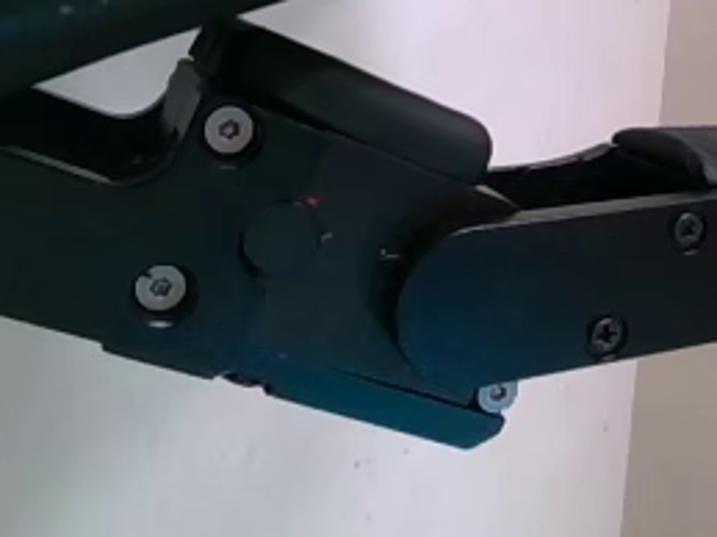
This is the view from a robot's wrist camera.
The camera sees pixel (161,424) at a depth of 0.222 m.
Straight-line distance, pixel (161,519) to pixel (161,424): 0.019 m.
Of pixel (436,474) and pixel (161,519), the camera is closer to pixel (161,519).
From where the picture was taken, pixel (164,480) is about 0.225 m away.
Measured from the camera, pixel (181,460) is 0.229 m away.
